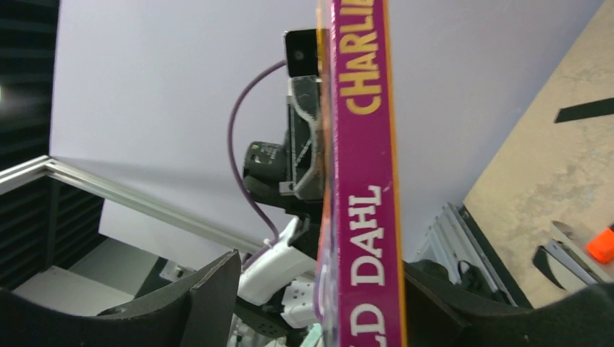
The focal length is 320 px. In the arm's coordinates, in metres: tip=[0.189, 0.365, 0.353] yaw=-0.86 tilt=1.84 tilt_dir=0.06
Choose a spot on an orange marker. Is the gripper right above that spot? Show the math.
Orange marker: at (599, 247)
Spot straight below the gripper: below the image
Offset right in the image ≈ 0.089 m
Offset up in the image ≈ 0.188 m
Image right, in the arm's axes = (cos(yaw), sin(yaw)) = (cos(-0.86), sin(-0.86)) = (0.652, -0.758)
Image up, in the arm's axes = (-sin(yaw), cos(yaw)) = (0.758, 0.652)
Move = offset right × image right + offset up × image up = 0.089 × (0.652, -0.758) + 0.188 × (0.758, 0.652) = (0.201, 0.055) m
New position = tip + move = (0.189, 0.365) + (0.201, 0.055) = (0.390, 0.420) m
Length of the move = √(0.201² + 0.055²) = 0.208 m
Lined up (within 0.02 m)? 0.208 ≥ 0.02, so no
